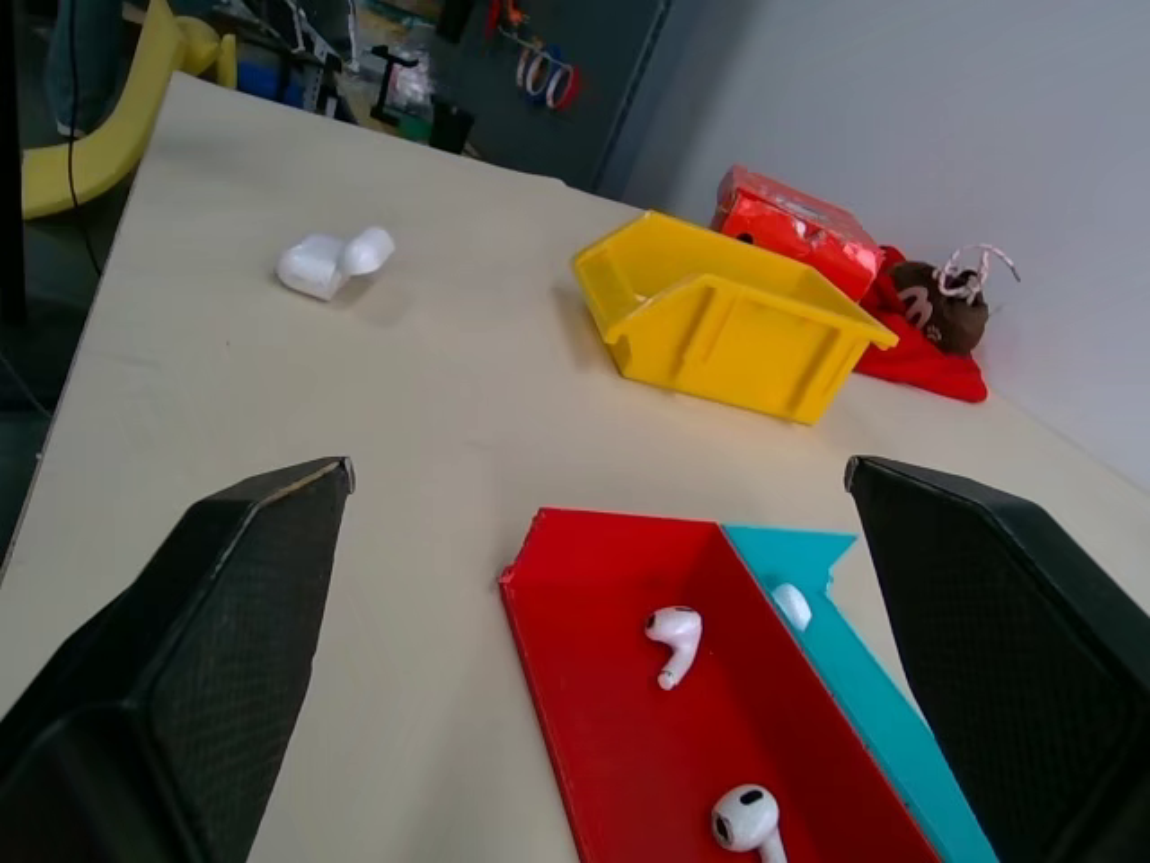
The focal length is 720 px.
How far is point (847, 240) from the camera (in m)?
0.716
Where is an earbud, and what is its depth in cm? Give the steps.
Position in the image: (676, 628)
Edges: (669, 609), (685, 673)
Span in pixels = √((685 - 669)² + (673 - 609)²) = 66 px
Physical span ≈ 2.2 cm
Distance = focal length · physical span / span in pixels = 720 · 2.2 / 66 = 24.0 cm
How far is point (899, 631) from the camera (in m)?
0.087
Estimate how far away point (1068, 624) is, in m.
0.061
